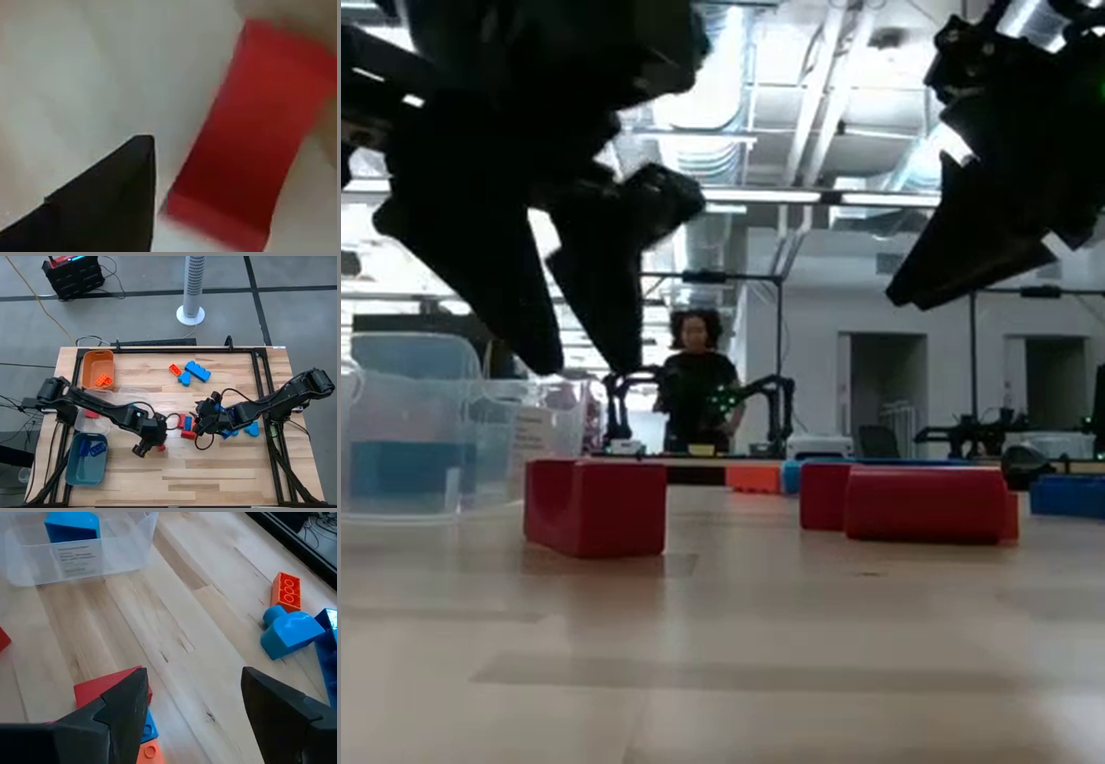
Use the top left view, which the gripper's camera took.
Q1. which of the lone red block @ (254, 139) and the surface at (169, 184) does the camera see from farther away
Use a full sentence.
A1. For the lone red block @ (254, 139) versus the surface at (169, 184), the deeper object is the surface at (169, 184).

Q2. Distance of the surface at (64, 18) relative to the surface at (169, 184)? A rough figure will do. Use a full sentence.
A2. The vector from the surface at (169, 184) to the surface at (64, 18) has a length of 7 cm.

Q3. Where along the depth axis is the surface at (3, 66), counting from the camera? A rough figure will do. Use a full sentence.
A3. The z-distance from the camera to the surface at (3, 66) is 18 cm.

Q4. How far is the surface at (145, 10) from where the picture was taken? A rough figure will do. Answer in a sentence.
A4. The distance from the camera to the surface at (145, 10) comes out to 17 cm.

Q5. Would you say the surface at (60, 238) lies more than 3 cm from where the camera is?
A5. Yes.

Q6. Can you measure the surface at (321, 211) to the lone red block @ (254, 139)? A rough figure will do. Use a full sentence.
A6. The segment joining the surface at (321, 211) and the lone red block @ (254, 139) has a length of 4 cm.

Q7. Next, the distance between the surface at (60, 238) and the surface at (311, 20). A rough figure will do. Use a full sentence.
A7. From the surface at (60, 238) to the surface at (311, 20) it is 12 cm.

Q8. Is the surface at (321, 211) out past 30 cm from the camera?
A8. No.

